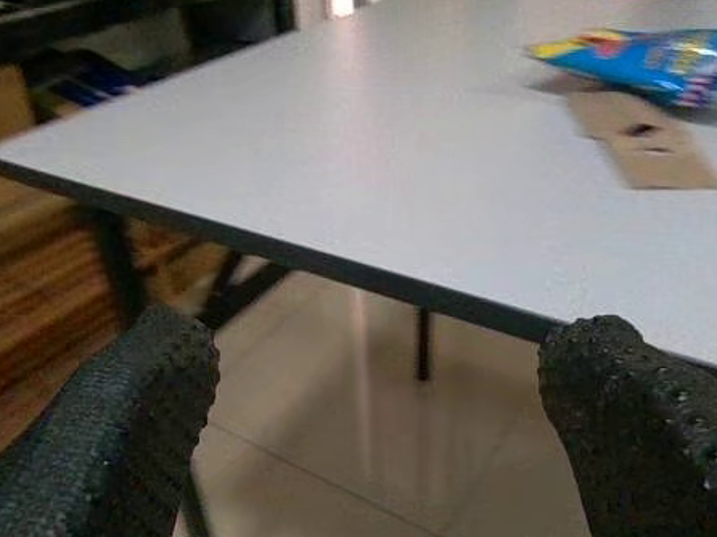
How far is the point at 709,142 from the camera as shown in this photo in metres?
0.400

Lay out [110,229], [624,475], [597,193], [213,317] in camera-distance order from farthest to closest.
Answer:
[213,317]
[110,229]
[597,193]
[624,475]

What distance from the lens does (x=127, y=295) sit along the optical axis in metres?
0.538

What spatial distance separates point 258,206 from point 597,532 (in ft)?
0.983

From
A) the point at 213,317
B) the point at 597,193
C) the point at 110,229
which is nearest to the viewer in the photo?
the point at 597,193

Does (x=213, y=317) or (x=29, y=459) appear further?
(x=213, y=317)

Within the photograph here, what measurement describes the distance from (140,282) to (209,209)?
20.8cm

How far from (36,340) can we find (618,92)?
94.0 cm

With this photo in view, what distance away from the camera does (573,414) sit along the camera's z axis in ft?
0.314

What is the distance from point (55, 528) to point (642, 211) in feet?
1.080

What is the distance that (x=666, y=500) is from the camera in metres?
0.070

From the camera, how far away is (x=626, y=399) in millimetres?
80

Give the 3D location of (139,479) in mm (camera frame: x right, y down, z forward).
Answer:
(-24, 23, 69)

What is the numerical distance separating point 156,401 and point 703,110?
46.5 cm

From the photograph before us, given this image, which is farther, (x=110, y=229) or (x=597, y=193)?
(x=110, y=229)

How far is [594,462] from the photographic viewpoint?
89 millimetres

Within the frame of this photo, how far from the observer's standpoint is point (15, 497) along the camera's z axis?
2.26 inches

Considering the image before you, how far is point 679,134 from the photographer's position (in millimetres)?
407

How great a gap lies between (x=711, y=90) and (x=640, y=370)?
0.403 meters

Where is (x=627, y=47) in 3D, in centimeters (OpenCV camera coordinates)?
(18.4, -15.2, 45.7)

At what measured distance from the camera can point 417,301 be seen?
0.971 ft

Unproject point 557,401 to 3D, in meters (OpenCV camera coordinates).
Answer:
(0.030, 0.021, 0.101)

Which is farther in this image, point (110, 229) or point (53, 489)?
point (110, 229)
